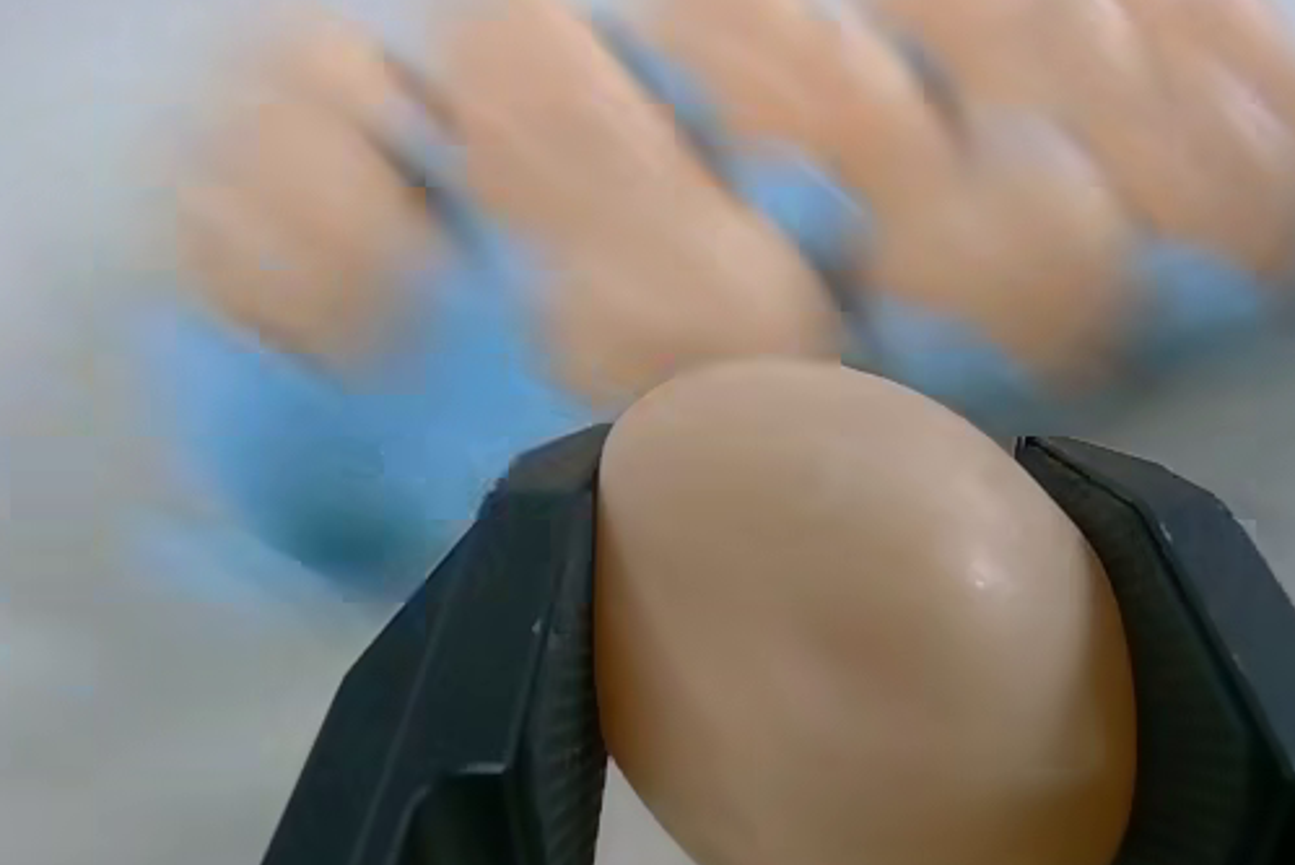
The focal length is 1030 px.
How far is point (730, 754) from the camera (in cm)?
7.0
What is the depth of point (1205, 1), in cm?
21.0
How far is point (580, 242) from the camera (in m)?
0.162
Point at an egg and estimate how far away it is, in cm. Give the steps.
Location: (860, 655)
Endpoints: (598, 663), (1127, 663)
Size in the image = 1127 − 598 = 529 px
Physical size ≈ 3.8 cm
Distance = focal length × physical size / size in the image = 1030 × 3.8 / 529 = 7.4 cm
